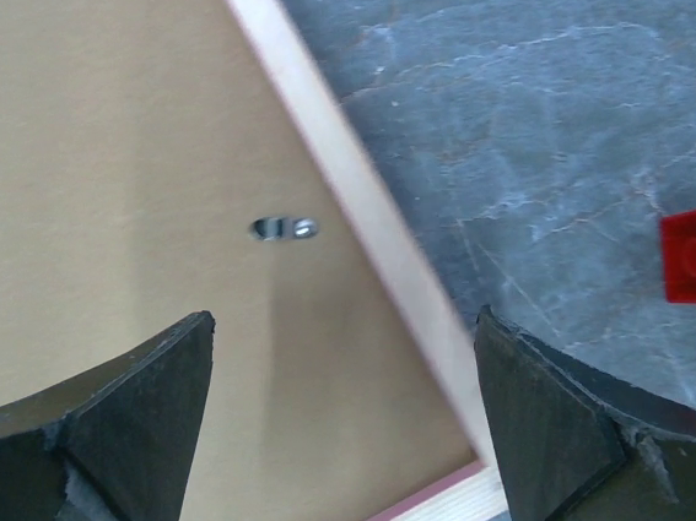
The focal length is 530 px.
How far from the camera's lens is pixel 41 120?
0.672 feet

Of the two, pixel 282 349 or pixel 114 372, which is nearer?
pixel 114 372

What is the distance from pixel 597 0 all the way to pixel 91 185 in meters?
0.21

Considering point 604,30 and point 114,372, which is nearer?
point 114,372

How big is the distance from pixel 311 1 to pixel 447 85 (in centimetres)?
6.2

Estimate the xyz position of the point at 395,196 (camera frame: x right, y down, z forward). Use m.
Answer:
(0.018, -0.024, 0.199)

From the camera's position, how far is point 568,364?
0.334 ft

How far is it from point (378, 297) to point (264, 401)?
0.186 ft

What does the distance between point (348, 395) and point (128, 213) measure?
0.11 m

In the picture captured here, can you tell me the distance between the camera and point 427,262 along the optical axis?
197mm

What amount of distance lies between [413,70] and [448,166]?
0.129 ft

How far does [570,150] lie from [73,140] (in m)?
0.19

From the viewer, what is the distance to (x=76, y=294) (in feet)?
0.65

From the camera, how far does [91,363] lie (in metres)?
0.20

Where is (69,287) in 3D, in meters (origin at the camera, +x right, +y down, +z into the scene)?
(-0.105, 0.010, 0.199)

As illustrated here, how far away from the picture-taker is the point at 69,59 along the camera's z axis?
20.7cm

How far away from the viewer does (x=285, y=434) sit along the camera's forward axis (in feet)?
0.63

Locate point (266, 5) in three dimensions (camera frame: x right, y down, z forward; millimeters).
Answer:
(-31, -97, 202)

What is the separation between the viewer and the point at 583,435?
80mm

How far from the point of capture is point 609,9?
0.20 metres

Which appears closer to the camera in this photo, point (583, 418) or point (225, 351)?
point (583, 418)
